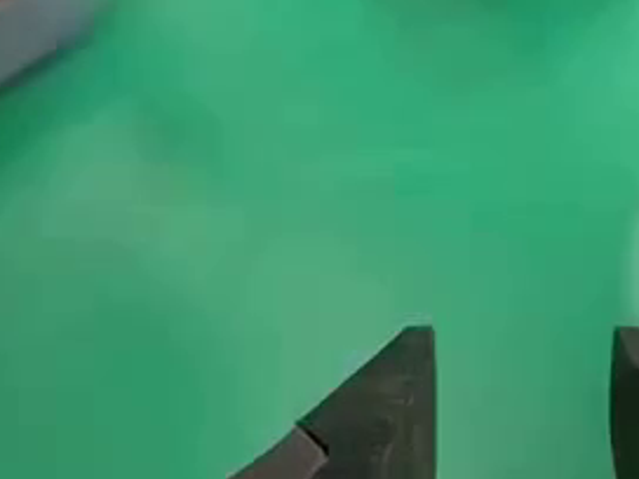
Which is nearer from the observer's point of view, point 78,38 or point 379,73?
point 379,73

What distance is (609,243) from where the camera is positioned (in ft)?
0.963

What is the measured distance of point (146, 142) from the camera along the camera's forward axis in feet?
1.306

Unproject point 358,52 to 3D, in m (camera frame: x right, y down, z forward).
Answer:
(0.020, -0.092, 0.379)

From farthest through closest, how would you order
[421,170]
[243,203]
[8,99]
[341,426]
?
[8,99] → [243,203] → [421,170] → [341,426]

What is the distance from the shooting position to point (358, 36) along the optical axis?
1.256ft

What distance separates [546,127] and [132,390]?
8.26 inches

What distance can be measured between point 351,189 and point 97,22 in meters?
0.191

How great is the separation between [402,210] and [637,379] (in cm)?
25.0

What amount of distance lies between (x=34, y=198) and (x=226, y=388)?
0.498 feet

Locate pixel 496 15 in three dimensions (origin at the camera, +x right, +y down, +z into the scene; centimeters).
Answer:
(8.6, -10.9, 36.0)

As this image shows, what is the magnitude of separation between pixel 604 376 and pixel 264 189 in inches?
6.89

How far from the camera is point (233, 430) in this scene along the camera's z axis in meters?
0.318

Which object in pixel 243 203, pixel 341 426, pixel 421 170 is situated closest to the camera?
pixel 341 426

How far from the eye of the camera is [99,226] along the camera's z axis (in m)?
0.385

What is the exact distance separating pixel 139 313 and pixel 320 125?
11.7 centimetres

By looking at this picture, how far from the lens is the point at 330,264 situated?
1.097 feet

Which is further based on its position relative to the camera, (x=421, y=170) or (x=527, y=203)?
(x=421, y=170)

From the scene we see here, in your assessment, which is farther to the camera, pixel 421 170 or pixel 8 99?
pixel 8 99

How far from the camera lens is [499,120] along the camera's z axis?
335 mm

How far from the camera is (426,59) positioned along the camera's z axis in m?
0.363

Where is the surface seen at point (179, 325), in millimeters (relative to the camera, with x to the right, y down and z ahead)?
(-58, 37, 347)

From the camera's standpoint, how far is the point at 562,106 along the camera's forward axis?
32.7 centimetres
